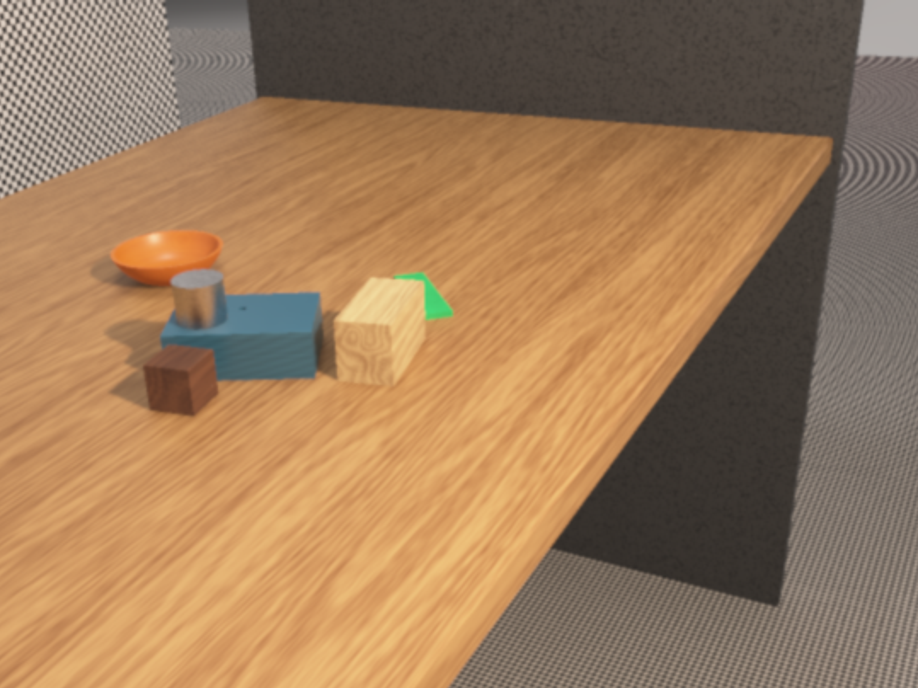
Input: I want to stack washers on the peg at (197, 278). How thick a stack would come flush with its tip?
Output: Roughly 3.1 cm.
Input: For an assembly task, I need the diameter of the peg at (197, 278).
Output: Roughly 3.7 cm.
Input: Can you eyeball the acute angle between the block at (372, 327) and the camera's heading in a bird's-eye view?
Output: Roughly 14 degrees.
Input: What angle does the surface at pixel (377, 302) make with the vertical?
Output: Roughly 90 degrees.
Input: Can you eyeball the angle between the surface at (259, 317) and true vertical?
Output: Roughly 90 degrees.
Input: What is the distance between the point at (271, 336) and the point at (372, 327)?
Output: Roughly 7.2 cm.
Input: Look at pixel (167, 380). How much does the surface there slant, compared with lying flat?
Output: Roughly 90 degrees.
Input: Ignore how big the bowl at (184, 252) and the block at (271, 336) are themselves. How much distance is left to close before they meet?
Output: Roughly 9.6 cm.
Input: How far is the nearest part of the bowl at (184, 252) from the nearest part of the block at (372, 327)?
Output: Roughly 18.1 cm.
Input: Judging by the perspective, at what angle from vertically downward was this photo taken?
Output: Roughly 66 degrees.
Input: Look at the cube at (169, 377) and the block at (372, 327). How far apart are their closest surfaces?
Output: Roughly 8.3 cm.
